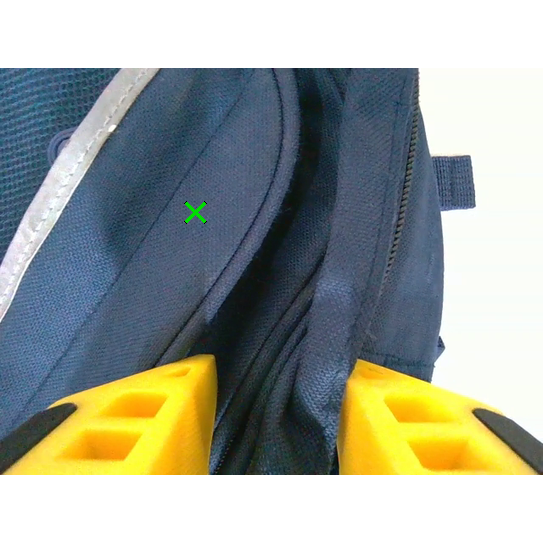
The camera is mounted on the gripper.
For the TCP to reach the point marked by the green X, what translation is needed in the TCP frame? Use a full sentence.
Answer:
In the tool frame, the point marked by the green X is offset from the fingertips by 2.3 cm to the left, 4.0 cm up and 2.2 cm forward.
